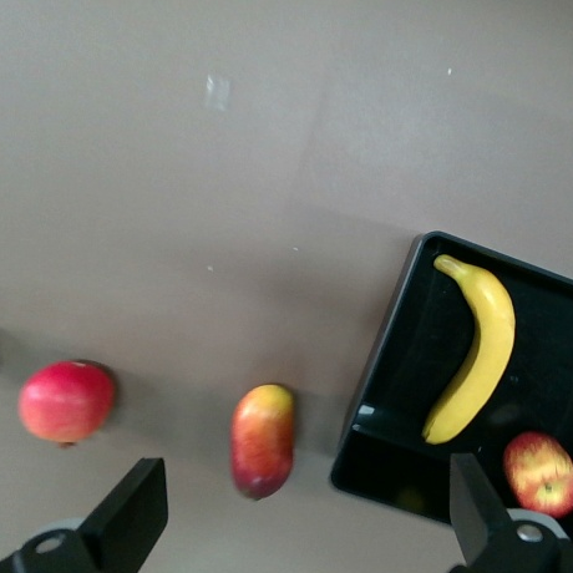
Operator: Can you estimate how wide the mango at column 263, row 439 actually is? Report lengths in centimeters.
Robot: Around 6.3 cm across.
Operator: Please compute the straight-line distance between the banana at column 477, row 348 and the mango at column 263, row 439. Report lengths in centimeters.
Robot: I get 22.5 cm.
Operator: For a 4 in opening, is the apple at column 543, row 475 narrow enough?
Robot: yes
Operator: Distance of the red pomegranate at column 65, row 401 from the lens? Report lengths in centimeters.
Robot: Roughly 45.1 cm.
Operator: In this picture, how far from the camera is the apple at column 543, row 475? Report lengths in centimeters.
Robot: Close to 45.2 cm.
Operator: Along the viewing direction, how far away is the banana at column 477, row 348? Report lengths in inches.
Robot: Roughly 18.1 in.
